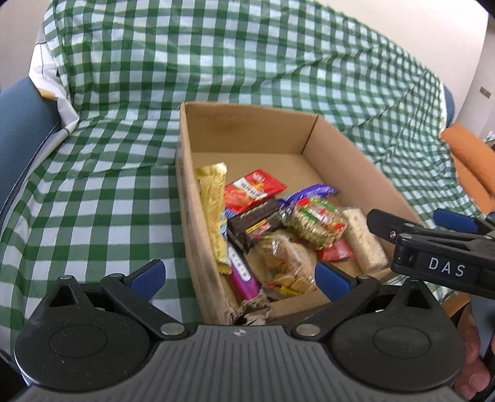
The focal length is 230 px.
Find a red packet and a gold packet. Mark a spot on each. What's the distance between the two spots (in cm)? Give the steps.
Red packet: at (255, 187), depth: about 37.3 cm
Gold packet: at (212, 175), depth: about 25.1 cm
Gap across the image: about 5.5 cm
Depth gap = 37.3 - 25.1 = 12.2 cm
Total distance = sqrt(gap across the image^2 + depth gap^2) = sqrt(5.5^2 + 12.2^2) = 13.4 cm
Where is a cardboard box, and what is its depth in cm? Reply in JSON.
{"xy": [299, 148], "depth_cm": 49.2}
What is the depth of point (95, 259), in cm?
26.1
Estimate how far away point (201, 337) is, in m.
0.06
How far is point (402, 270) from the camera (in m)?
0.11
